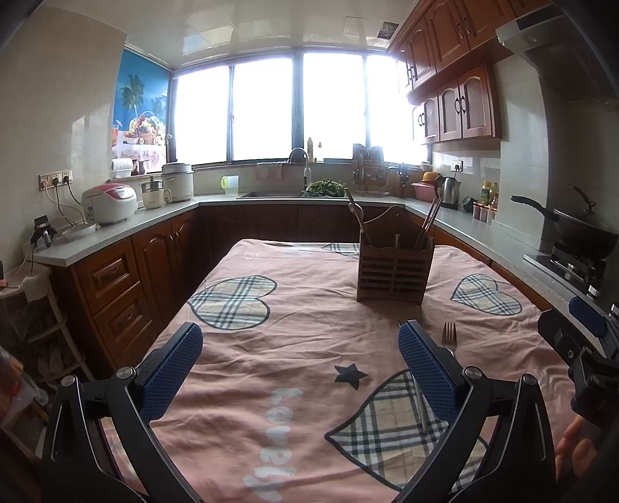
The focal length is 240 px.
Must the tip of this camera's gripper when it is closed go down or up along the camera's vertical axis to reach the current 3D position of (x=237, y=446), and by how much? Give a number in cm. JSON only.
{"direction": "down", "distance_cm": 16.0}

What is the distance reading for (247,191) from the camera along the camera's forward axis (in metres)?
2.04

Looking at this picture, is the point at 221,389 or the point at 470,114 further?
the point at 470,114

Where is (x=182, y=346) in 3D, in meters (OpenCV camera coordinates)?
(-0.048, 0.038, 0.086)

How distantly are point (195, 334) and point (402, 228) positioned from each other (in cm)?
44.7

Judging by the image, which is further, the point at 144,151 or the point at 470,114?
the point at 144,151

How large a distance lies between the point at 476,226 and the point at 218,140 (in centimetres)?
226.9

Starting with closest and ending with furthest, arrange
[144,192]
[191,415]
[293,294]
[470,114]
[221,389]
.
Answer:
1. [191,415]
2. [221,389]
3. [293,294]
4. [470,114]
5. [144,192]

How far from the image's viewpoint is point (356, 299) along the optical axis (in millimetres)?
465

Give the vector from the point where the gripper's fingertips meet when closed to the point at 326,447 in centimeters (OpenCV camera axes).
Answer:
(2.9, 15.9, 5.0)

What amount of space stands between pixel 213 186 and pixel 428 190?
185.7 centimetres

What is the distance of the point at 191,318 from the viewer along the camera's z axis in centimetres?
38.5

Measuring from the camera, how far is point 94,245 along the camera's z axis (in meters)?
0.67

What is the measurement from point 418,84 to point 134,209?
2.05 m

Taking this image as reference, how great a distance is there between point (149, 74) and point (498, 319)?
9.106ft

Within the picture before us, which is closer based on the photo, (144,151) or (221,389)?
(221,389)

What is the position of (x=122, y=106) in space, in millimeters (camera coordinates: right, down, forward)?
(-1413, -1183, 1243)

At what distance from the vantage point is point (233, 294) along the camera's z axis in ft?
1.55

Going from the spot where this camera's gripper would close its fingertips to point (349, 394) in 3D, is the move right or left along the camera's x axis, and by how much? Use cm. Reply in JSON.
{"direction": "right", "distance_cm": 6.2}

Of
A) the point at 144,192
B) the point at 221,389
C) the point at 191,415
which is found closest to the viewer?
the point at 191,415

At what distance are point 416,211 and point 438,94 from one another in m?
0.90

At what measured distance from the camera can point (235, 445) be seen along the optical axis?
0.586 ft

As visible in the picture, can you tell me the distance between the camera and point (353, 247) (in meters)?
0.76

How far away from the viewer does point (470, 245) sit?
0.72m

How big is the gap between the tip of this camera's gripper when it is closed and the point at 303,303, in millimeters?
322

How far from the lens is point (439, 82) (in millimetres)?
1054

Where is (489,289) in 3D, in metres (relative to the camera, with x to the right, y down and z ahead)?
(0.471, 0.087, 0.441)
